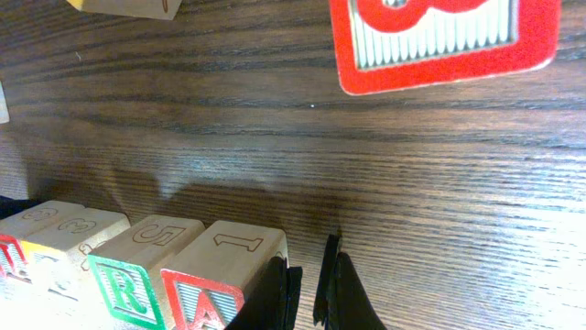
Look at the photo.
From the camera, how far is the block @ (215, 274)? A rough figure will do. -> Somewhere near 3 inches.
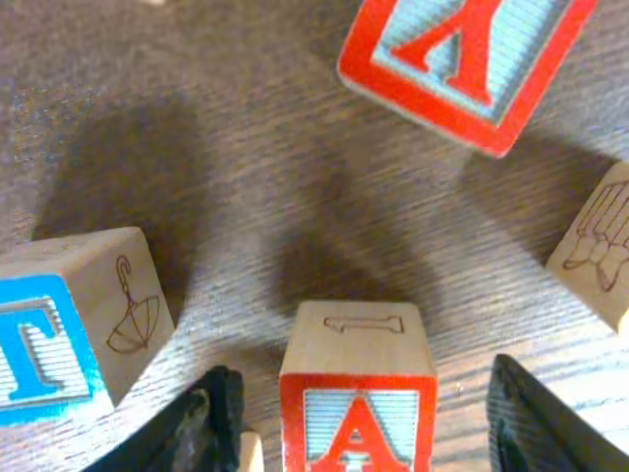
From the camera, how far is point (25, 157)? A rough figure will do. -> Somewhere near 4 inches.
